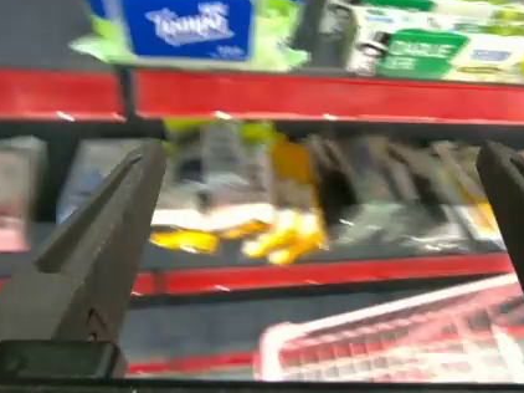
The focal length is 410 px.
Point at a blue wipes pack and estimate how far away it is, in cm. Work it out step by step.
Position in the image: (196, 5)
Opposite edges: (88, 8), (302, 8)
Size in pixels = 302 - 88 = 214 px
Actual size ≈ 15.9 cm
Distance from the camera = focal length * actual size / size in pixels = 410 * 15.9 / 214 = 30.5 cm
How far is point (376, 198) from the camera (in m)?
0.737
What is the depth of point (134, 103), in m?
0.360
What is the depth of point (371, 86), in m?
0.388
